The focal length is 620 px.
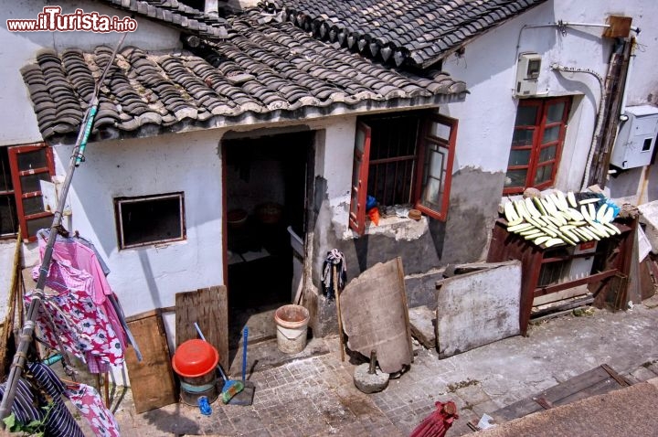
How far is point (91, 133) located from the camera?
6.84 meters

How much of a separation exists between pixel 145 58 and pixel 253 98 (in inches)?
76.0

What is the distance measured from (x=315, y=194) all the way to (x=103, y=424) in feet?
15.5

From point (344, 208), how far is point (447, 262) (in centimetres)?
259

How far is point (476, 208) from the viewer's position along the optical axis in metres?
11.1

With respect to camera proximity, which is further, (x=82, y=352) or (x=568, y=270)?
(x=568, y=270)

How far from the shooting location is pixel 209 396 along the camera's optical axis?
883cm

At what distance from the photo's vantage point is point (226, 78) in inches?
341

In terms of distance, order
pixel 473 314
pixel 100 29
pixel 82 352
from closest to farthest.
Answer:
pixel 82 352, pixel 100 29, pixel 473 314

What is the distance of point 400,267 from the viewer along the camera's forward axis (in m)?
9.65

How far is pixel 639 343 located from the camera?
1080 centimetres

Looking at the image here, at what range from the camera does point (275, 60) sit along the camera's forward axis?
962 cm

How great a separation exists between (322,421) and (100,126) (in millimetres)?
4925

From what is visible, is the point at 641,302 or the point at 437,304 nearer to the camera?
the point at 437,304

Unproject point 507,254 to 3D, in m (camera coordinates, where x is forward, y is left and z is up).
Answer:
(11.03, -3.20, -0.65)

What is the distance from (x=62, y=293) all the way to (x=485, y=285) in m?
6.51

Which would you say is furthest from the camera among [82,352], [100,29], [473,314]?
[473,314]

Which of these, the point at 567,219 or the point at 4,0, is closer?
the point at 4,0

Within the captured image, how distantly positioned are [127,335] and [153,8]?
14.9 ft

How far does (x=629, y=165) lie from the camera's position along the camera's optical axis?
12.3 meters

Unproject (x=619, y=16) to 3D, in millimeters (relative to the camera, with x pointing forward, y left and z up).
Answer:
(11133, -5238, 3638)

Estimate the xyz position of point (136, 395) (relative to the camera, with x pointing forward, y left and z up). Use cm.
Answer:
(857, 267, -246)

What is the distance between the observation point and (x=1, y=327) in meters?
8.96
